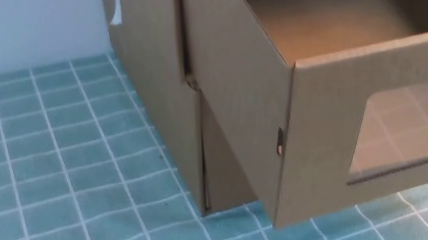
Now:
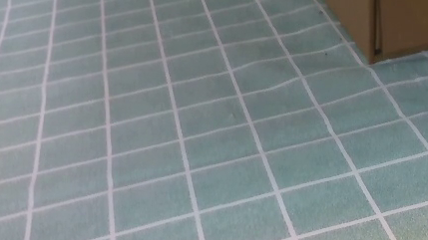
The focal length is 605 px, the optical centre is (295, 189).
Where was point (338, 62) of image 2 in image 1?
[176, 215]
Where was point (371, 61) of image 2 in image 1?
[203, 214]
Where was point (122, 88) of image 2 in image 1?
out of view
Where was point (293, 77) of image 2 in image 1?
[139, 232]
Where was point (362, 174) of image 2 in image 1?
out of view
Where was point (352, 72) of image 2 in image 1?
[188, 226]
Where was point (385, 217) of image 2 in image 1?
out of view
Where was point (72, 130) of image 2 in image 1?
out of view
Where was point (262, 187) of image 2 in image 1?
out of view
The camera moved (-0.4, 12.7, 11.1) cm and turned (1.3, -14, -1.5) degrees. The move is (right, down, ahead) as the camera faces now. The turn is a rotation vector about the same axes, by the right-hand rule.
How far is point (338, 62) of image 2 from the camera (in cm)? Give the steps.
Match in image 1: (176, 215)
Lens distortion: small
Corrected for the turn = (176, 215) rotated by (-1.3, 14, 1.5) degrees = (324, 227)
Disparity in y = 227 - 62 = 165 px
Pixels from centre = 227 - 189 = 38 px
Depth = (focal length * move down - pixels from centre * move ahead) / disparity = (605 * 12.7 - 38 * 11.1) / 165 = (7683.5 - 421.8) / 165 = 7261.7 / 165 = 44.0 cm
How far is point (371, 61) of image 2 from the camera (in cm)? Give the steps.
Match in image 1: (203, 214)
Lens distortion: small
Corrected for the turn = (203, 214) rotated by (-1.3, 14, 1.5) degrees = (351, 227)
Disparity in y = 227 - 61 = 166 px
Pixels from centre = 227 - 189 = 38 px
Depth = (focal length * move down - pixels from centre * move ahead) / disparity = (605 * 12.7 - 38 * 11.1) / 166 = (7683.5 - 421.8) / 166 = 7261.7 / 166 = 43.7 cm
